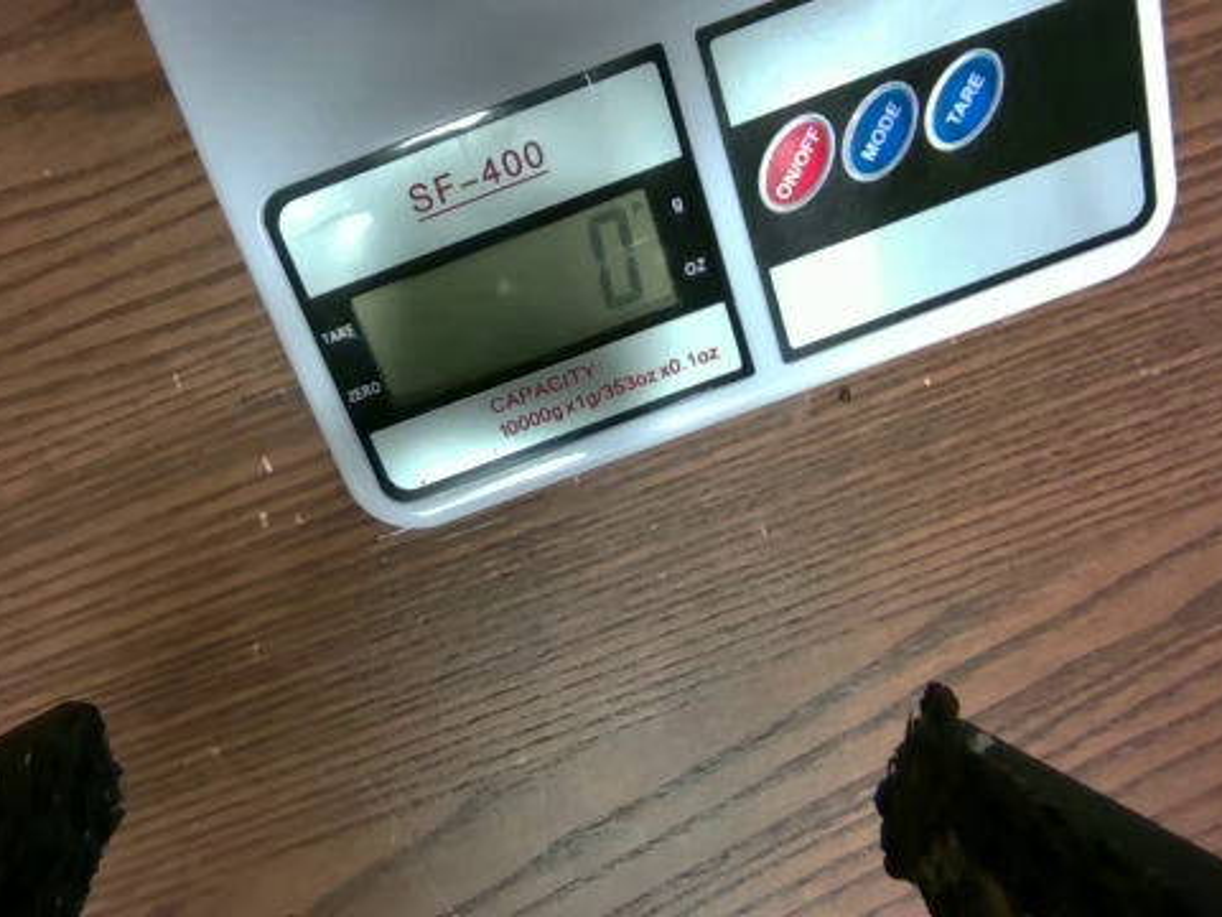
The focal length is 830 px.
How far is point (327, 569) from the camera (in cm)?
16.5
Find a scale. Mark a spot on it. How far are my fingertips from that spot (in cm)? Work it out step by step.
Where the fingertips would meet: pixel (512, 753), depth ~ 9.5 cm
Scale: pixel (609, 215), depth ~ 13.5 cm
Ahead = object depth - fingertip depth = 13.5 - 9.5 = 4.0 cm
Right of the fingertips ~ 1.6 cm
Down from the fingertips ~ -7.4 cm
Total distance = sqrt(ahead**2 + right**2 + down**2) = sqrt(4.0**2 + 1.6**2 + (-7.4)**2) = 8.6 cm
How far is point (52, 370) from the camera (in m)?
0.156
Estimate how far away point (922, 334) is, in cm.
14.5
